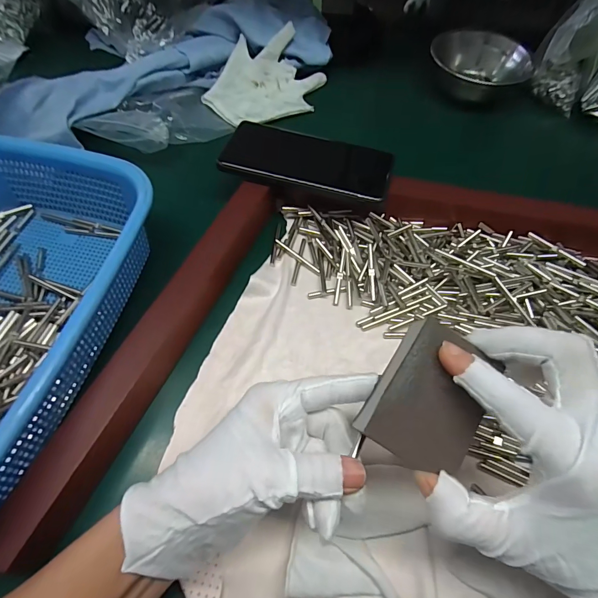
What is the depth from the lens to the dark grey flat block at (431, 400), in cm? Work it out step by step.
Edge pixels: (434, 318), (353, 457)
Physical span parallel to the image plane ≈ 8.1 cm
Span in pixels = sqrt((434 - 353)^2 + (457 - 318)^2) = 161 px
Focal length ≈ 370 px
Depth = focal length * physical span / span in pixels = 370 * 8.1 / 161 = 18.6 cm
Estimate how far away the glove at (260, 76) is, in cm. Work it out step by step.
Edge pixels: (204, 104), (323, 72)
Physical span parallel to the image plane ≈ 15.4 cm
Span in pixels = sqrt((323 - 204)^2 + (104 - 72)^2) = 123 px
Depth = focal length * physical span / span in pixels = 370 * 15.4 / 123 = 46.3 cm
